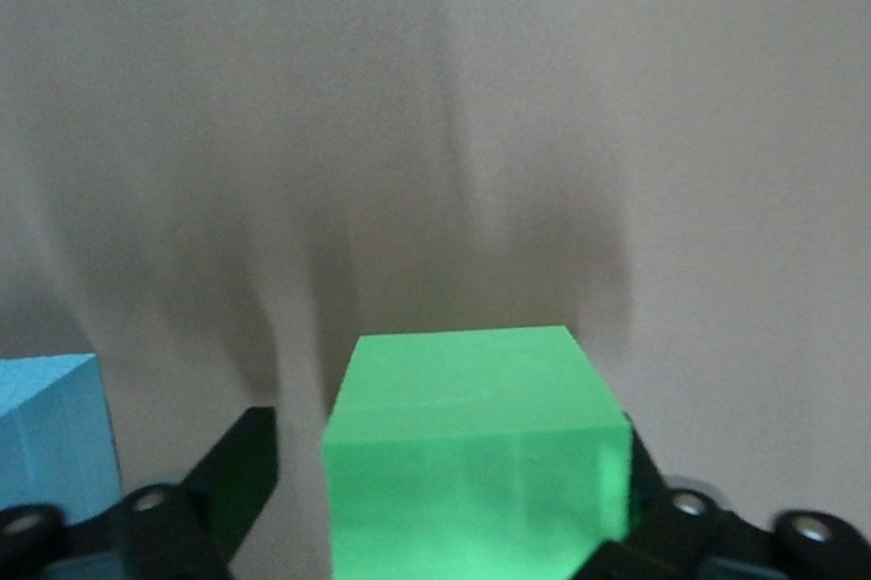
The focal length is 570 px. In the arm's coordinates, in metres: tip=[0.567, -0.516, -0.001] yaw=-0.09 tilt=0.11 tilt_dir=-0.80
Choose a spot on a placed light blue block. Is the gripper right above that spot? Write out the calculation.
Placed light blue block: at (56, 440)
Where the gripper would land: (437, 438)
Error right in the image ≈ -0.096 m
Error up in the image ≈ 0.016 m
Image right, in the arm's axes = (cos(yaw), sin(yaw)) = (cos(-0.09), sin(-0.09)) = (0.996, -0.090)
Image up, in the arm's axes = (-sin(yaw), cos(yaw)) = (0.090, 0.996)
Move = error right × image right + error up × image up = -0.096 × (0.996, -0.090) + 0.016 × (0.090, 0.996) = (-0.094, 0.025) m
Goal = tip + move = (0.567, -0.516) + (-0.094, 0.025) = (0.473, -0.491) m
Distance to move = √((-0.094)² + 0.025²) = 0.097 m
Lined up (within 0.02 m)? 0.097 ≥ 0.02, so no
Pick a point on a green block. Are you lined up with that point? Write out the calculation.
Green block: at (476, 447)
Where the gripper would land: (437, 438)
Error right in the image ≈ 0.007 m
Error up in the image ≈ 0.031 m
Image right, in the arm's axes = (cos(yaw), sin(yaw)) = (cos(-0.09), sin(-0.09)) = (0.996, -0.090)
Image up, in the arm's axes = (-sin(yaw), cos(yaw)) = (0.090, 0.996)
Move = error right × image right + error up × image up = 0.007 × (0.996, -0.090) + 0.031 × (0.090, 0.996) = (0.010, 0.030) m
Goal = tip + move = (0.567, -0.516) + (0.010, 0.030) = (0.577, -0.486) m
Distance to move = √(0.010² + 0.030²) = 0.032 m
Lined up (within 0.02 m)? 0.032 ≥ 0.02, so no
